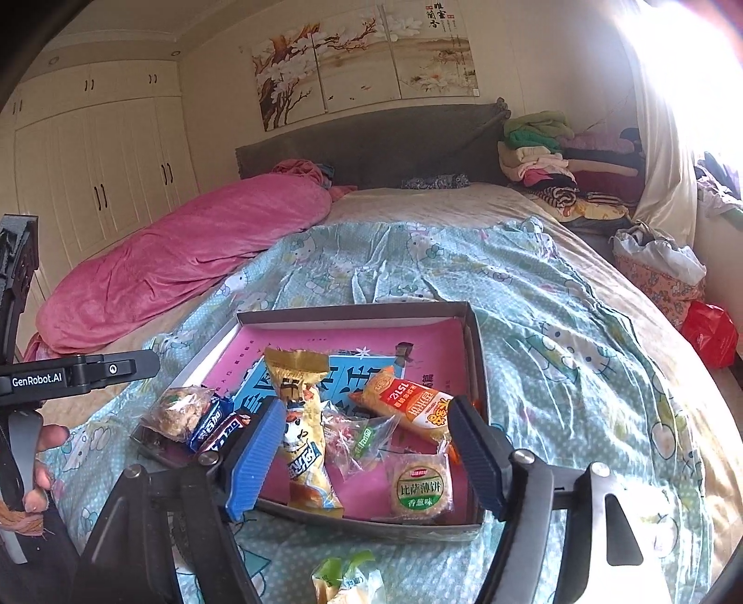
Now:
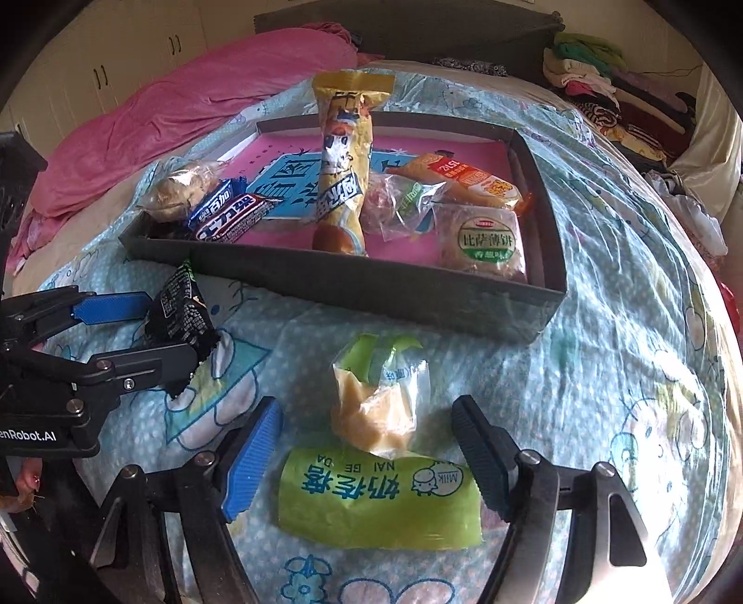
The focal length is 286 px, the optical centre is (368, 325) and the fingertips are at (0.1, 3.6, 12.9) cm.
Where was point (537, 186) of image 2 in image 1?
[481, 385]
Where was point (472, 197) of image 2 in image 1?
[416, 431]
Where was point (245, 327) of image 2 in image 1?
[250, 544]
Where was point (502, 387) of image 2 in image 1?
[447, 577]
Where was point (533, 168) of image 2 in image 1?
[480, 358]
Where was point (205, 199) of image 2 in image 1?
[200, 421]
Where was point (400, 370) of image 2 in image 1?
[357, 578]
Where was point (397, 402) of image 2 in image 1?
[355, 599]
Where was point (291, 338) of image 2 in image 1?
[285, 554]
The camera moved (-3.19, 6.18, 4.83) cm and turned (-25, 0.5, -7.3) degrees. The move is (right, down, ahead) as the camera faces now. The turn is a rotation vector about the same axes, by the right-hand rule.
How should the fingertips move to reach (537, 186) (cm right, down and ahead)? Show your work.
In image 1: (481, 385)
Lens distortion: too large to triangulate
Depth by eye ≈ 14.8 cm
Right of the camera ≈ 11.2 cm
Down from the camera ≈ -9.2 cm
From the fingertips = (right, down, depth) - fingertips = (11.2, -9.2, 14.8) - (0.1, 3.6, 12.9) = (11.1, -12.8, 1.9) cm
Is that point where the fingertips would close? no
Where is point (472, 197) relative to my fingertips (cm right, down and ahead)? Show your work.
In image 1: (416, 431)
Lens distortion: too large to triangulate
Depth by eye ≈ 13.6 cm
Right of the camera ≈ 5.6 cm
Down from the camera ≈ -6.9 cm
From the fingertips = (right, down, depth) - fingertips = (5.6, -6.9, 13.6) - (0.1, 3.6, 12.9) = (5.5, -10.5, 0.7) cm
Is that point where the fingertips would close? no
